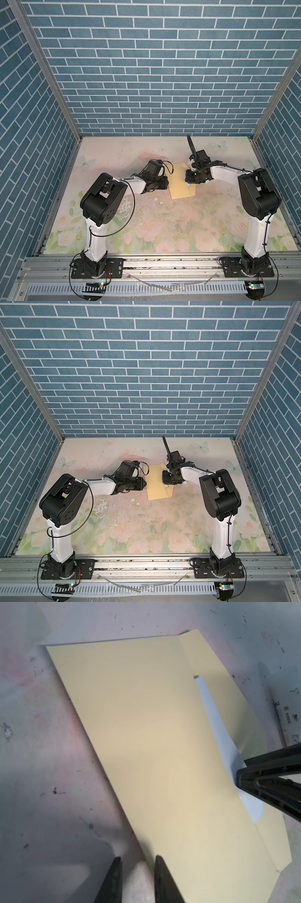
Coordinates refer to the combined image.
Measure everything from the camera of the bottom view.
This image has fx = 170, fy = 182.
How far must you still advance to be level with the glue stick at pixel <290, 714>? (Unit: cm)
about 12.4 centimetres
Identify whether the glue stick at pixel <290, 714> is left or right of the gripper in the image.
right
